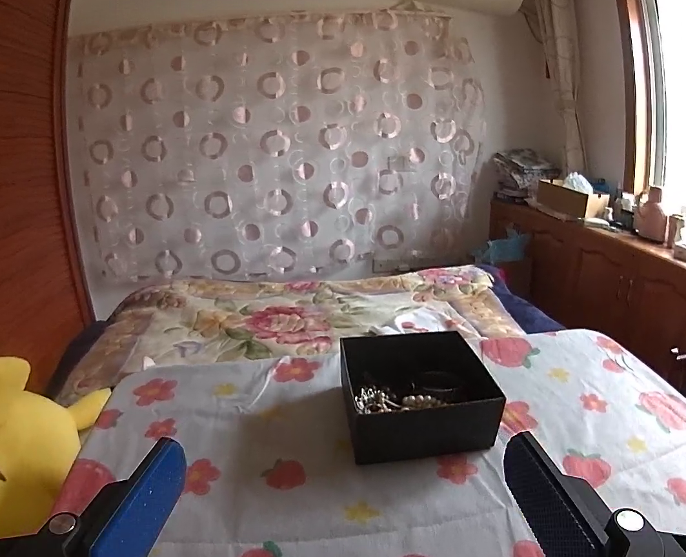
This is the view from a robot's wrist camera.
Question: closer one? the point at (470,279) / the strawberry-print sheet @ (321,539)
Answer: The strawberry-print sheet @ (321,539)

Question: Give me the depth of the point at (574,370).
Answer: 42.4 centimeters

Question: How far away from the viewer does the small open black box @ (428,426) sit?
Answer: 29.4 centimeters

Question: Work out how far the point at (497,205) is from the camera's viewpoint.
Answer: 223.9 centimeters

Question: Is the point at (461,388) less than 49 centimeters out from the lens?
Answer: Yep

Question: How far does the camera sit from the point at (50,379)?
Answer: 85.7 centimeters

